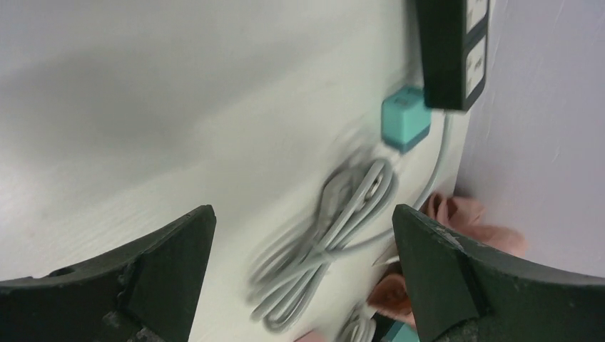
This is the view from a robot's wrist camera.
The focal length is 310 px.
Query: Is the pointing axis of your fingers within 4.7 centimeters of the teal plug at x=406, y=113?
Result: No.
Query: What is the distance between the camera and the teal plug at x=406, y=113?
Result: Maybe 24.8 centimeters.
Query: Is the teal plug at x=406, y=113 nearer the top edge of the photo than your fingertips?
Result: Yes.
